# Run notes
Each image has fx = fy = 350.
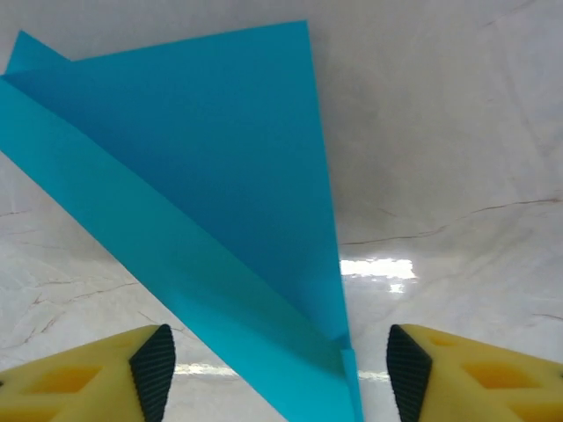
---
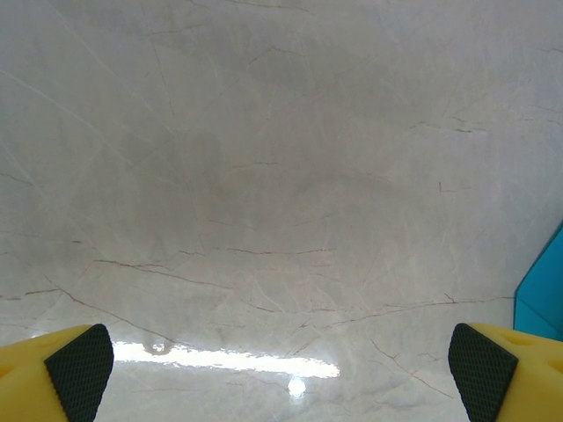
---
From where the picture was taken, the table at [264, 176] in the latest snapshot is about 13.1 cm away.
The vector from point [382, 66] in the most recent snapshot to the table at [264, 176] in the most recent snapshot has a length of 6.5 cm.
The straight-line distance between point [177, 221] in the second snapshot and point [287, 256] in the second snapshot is 4.4 cm.
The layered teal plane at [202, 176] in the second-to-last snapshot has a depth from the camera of 9.4 cm.
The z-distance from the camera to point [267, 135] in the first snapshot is 9.1 cm.
